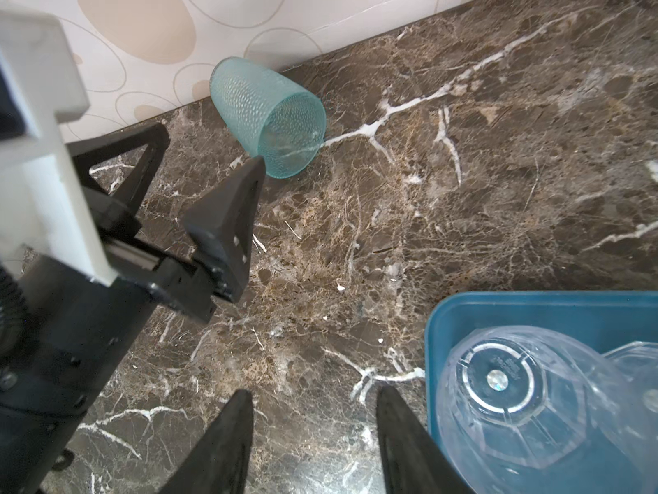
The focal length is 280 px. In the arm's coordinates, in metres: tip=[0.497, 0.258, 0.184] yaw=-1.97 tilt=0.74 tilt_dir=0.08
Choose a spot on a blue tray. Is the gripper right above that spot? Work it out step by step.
Blue tray: pixel (608, 320)
Where the gripper would land: (386, 340)
Error right in the picture ≈ 0.152 m
Error up in the picture ≈ 0.022 m
Picture right, in the arm's axes = (cos(yaw), sin(yaw)) = (cos(-1.97), sin(-1.97)) = (-0.389, -0.921)
Picture up, in the arm's axes = (-sin(yaw), cos(yaw)) = (0.921, -0.389)
Move = error right × picture right + error up × picture up = 0.152 × (-0.389, -0.921) + 0.022 × (0.921, -0.389) = (-0.039, -0.149) m
Goal = tip + move = (0.497, 0.258) + (-0.039, -0.149) = (0.458, 0.109) m
Length of the move = √((-0.039)² + (-0.149)²) = 0.154 m
Lined up (within 0.02 m)? 0.154 ≥ 0.02, so no
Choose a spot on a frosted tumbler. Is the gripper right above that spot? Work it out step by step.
Frosted tumbler: pixel (262, 103)
Where the gripper would land: (386, 340)
Error right in the picture ≈ -0.083 m
Error up in the picture ≈ 0.181 m
Picture right, in the arm's axes = (cos(yaw), sin(yaw)) = (cos(-1.97), sin(-1.97)) = (-0.389, -0.921)
Picture up, in the arm's axes = (-sin(yaw), cos(yaw)) = (0.921, -0.389)
Move = error right × picture right + error up × picture up = -0.083 × (-0.389, -0.921) + 0.181 × (0.921, -0.389) = (0.199, 0.006) m
Goal = tip + move = (0.497, 0.258) + (0.199, 0.006) = (0.696, 0.264) m
Length of the move = √(0.199² + 0.006²) = 0.199 m
Lined up (within 0.02 m)? 0.199 ≥ 0.02, so no
